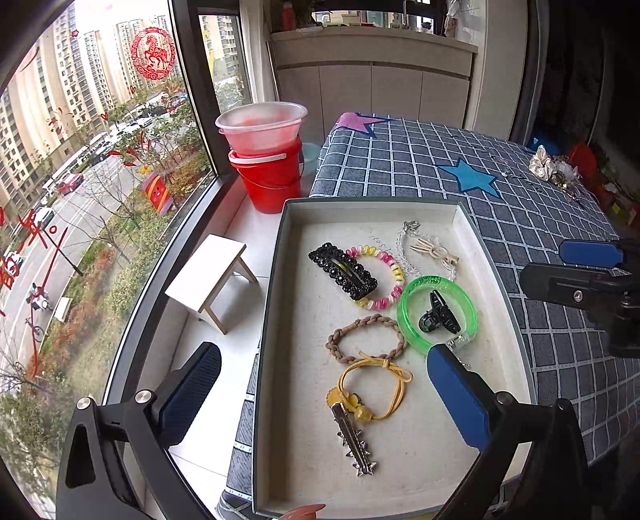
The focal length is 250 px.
Checking the spot at pixel 300,79 against the spot at pixel 148,159, the farther from the camera turns out to be the spot at pixel 300,79.
Going straight from the spot at pixel 125,364 to the spot at pixel 312,454 covers 0.745 m.
The distance between the lens and the spot at pixel 269,196 is 1.070 m.
The spot at pixel 492,101 is farther from the camera than the spot at pixel 312,454 by 0.710 m.
Measured in 3D, the distance from the spot at pixel 148,159 to the spot at pixel 492,101 is 1.636 m.
Between the spot at pixel 425,301 and the spot at pixel 125,364, the lens is nearest to the spot at pixel 425,301.
A string stretched from the spot at pixel 269,196 to the spot at pixel 425,301 would measure 0.997 m.
